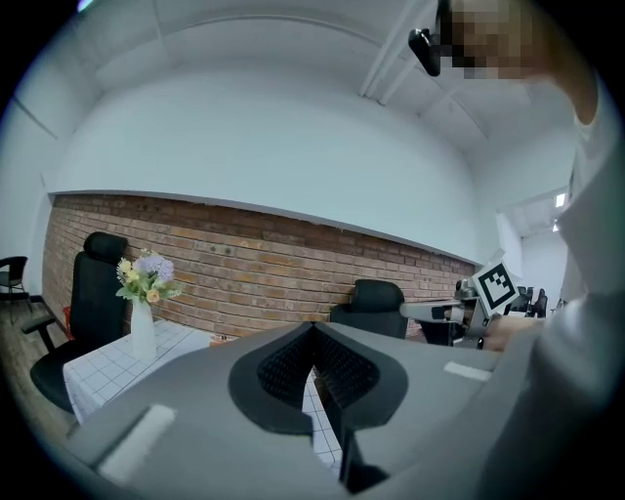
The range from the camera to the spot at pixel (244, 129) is 65.9 cm.
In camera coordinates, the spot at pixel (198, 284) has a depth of 64.1 cm.
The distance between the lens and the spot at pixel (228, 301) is 66.8 cm.
